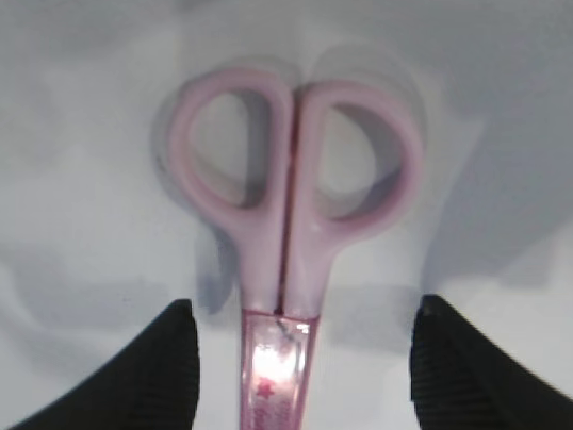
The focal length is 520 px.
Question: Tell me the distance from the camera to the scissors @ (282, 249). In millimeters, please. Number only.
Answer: 111

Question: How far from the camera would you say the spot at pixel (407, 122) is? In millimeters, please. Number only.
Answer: 103

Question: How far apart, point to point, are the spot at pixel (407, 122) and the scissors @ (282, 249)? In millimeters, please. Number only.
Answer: 37

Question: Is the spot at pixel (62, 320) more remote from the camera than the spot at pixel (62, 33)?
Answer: yes

